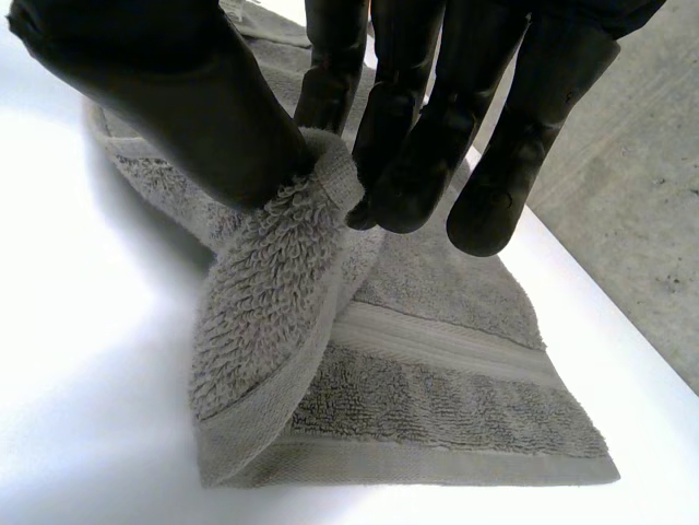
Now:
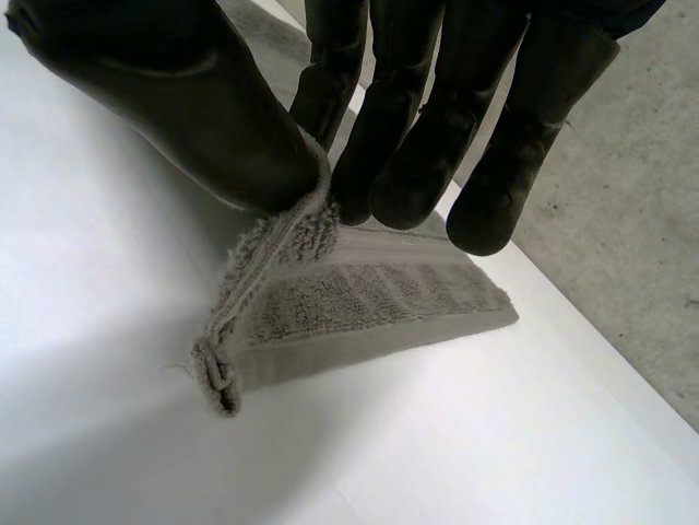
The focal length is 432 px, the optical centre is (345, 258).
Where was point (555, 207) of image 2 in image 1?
[676, 281]
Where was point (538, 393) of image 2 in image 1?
[657, 498]
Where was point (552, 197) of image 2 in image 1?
[673, 270]
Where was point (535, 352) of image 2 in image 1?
[651, 448]
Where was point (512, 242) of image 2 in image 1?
[619, 309]
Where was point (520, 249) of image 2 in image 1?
[630, 322]
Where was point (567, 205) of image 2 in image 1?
[691, 280]
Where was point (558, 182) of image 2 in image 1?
[682, 255]
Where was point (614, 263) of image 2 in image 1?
out of view
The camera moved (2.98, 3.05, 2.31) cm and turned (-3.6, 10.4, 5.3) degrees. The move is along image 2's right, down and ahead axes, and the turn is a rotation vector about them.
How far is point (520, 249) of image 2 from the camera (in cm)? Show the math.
Match in image 1: (630, 322)
Lens distortion: small
With the camera's turn undone = (630, 322) rotated by (3.6, -10.4, -5.3) degrees = (530, 269)
Parallax in y = 269 - 249 = 20 px
Pixels from centre = 269 - 258 = 11 px
Depth = (focal length * move down - pixels from centre * move ahead) / parallax = (432 * 3.05 - 11 * 2.31) / 20 = (1317.6 - 25.41) / 20 = 1292.19 / 20 = 64.6 cm
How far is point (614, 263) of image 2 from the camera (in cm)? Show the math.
Match in image 1: out of view, so can't triangulate
Depth by eye: about 57.4 cm
